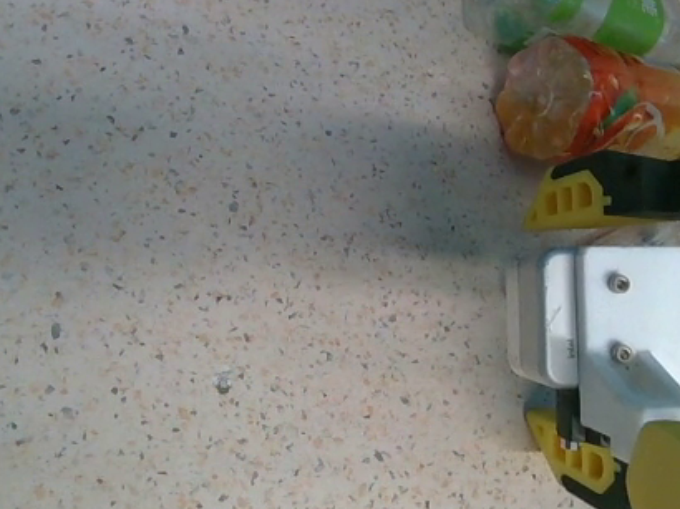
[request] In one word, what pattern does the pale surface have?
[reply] Speckled
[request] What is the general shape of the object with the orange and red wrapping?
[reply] It is roughly cylindrical.
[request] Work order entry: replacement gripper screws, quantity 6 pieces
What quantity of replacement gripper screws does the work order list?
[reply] The work order lists 6 pieces.
[request] is the point at (501, 219) nearer to camera compared to the point at (199, 72)
[reply] no
[request] Work out whether the point at (662, 349) or the point at (592, 224) is the more distant one.
[reply] the point at (592, 224)
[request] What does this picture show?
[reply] A robot gripper with yellow-tipped fingers and a silver camera sits over a pale speckled surface, with an orange-labelled plastic bottle and a green-labelled one near the top right.
